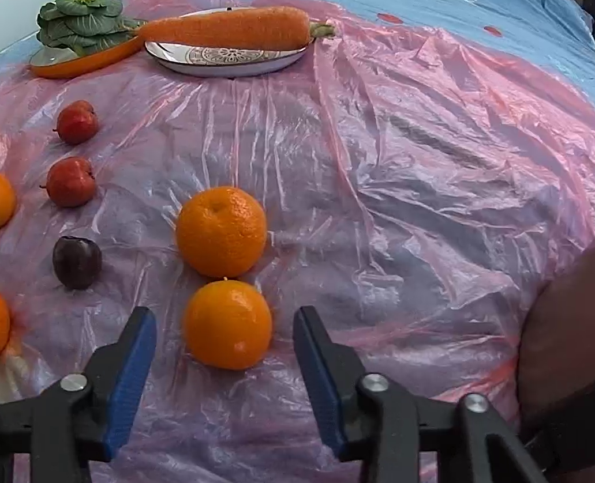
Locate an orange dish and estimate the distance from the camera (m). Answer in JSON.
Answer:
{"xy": [73, 65], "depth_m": 0.306}

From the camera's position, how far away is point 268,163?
8.39 inches

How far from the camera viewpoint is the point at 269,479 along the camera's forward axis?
0.371 ft

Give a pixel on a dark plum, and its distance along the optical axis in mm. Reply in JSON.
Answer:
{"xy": [77, 263], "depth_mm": 152}

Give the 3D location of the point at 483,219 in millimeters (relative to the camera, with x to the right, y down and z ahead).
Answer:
(112, -11, 190)

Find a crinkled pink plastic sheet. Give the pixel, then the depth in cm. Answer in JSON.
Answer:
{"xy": [408, 159], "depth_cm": 21.6}

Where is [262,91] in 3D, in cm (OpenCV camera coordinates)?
(-2.5, -12.3, 27.2)

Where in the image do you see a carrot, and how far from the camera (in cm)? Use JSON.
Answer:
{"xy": [229, 29], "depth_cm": 31.0}

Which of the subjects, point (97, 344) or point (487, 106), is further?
point (487, 106)

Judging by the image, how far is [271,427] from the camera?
127 millimetres

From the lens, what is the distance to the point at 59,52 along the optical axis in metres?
0.357

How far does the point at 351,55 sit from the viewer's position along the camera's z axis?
32.5 cm

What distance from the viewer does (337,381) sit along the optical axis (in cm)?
8.3

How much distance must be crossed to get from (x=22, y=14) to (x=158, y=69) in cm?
87.9

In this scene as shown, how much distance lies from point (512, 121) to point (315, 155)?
7.65 inches

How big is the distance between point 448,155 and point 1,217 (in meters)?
0.304

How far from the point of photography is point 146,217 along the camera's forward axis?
0.187 m

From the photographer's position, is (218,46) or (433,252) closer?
(433,252)

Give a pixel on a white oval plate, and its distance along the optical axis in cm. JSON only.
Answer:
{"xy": [200, 64], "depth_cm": 29.7}

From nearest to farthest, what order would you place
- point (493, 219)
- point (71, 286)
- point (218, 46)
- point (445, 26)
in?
point (71, 286) < point (493, 219) < point (218, 46) < point (445, 26)

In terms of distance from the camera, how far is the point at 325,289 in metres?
0.166

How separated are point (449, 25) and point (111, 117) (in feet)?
1.799
